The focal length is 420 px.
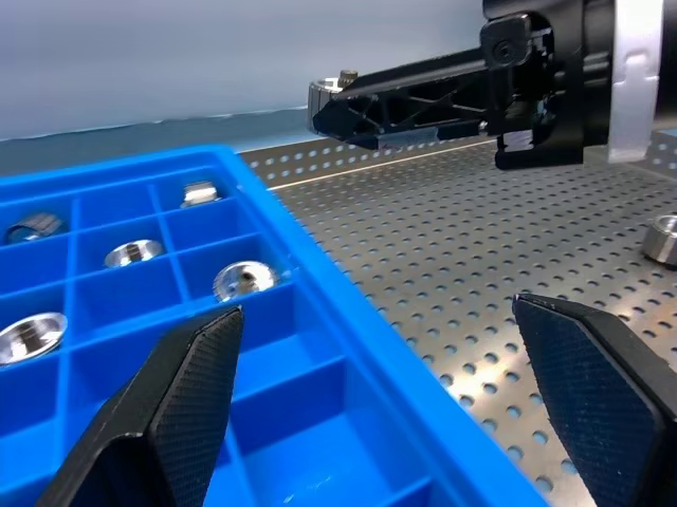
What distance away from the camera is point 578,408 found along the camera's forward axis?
0.08 m

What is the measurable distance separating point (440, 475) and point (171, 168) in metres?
0.26

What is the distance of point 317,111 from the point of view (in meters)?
0.18

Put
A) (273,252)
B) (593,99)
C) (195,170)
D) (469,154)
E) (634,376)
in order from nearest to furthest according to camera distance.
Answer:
(634,376) → (593,99) → (273,252) → (195,170) → (469,154)

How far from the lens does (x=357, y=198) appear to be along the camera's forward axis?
0.40 m

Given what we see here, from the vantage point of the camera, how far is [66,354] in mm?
157

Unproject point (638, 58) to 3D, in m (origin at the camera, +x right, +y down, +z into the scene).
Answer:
(0.081, -0.053, 0.111)

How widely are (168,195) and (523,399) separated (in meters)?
0.24

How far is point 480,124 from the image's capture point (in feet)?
0.47

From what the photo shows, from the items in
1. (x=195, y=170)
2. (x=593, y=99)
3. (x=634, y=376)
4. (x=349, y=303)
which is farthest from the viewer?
(x=195, y=170)

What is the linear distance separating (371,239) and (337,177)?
126 mm

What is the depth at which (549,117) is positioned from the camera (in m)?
0.13

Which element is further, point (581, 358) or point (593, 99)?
point (593, 99)

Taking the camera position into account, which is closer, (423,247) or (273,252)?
(273,252)

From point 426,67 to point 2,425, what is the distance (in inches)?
8.31

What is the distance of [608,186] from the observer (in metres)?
0.43

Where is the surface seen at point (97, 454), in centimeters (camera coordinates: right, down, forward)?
(-3.3, 2.7, 5.7)

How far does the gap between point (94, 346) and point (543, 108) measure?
183 millimetres

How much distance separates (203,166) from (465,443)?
0.26 metres

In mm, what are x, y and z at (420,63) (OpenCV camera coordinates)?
(28, -67, 146)

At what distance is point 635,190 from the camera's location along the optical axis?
421 millimetres

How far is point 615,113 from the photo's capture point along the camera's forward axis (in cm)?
12.1
